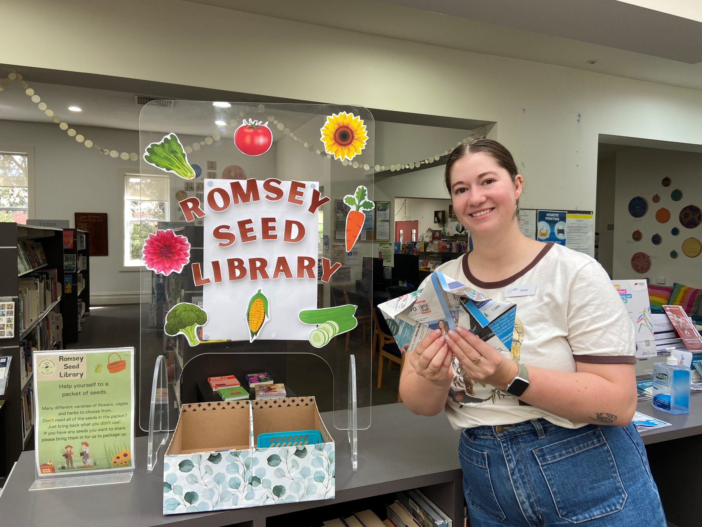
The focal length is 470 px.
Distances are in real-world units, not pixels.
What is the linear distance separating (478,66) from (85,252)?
24.8 ft

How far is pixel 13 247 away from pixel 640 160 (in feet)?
28.0

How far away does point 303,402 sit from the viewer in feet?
4.74

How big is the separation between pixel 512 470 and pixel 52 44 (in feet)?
11.6

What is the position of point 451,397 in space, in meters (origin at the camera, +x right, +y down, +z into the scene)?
(0.26, 0.35, 1.22)

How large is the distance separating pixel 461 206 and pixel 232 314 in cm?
75

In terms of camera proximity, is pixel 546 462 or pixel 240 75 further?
pixel 240 75

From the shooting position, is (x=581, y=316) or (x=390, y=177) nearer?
(x=581, y=316)

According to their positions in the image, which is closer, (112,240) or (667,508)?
(667,508)

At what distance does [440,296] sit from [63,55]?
3186 millimetres

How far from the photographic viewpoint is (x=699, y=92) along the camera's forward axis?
5.33 metres

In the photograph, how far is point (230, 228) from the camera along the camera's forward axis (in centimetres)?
142

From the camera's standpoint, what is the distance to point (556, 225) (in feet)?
15.2

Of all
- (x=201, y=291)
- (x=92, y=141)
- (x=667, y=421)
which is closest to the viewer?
(x=201, y=291)

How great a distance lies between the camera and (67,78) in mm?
3143

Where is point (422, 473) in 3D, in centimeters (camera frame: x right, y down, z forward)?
(20, 60, 133)

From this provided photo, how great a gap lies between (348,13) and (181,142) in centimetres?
261

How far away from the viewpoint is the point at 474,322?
102 cm

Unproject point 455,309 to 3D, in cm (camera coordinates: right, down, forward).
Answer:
(23, 10, 103)

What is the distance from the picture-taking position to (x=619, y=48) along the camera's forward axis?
3.67 meters

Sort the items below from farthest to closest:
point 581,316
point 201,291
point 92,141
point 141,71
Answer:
1. point 92,141
2. point 141,71
3. point 201,291
4. point 581,316

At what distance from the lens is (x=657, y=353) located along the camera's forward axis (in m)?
2.09

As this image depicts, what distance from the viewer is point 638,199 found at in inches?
303
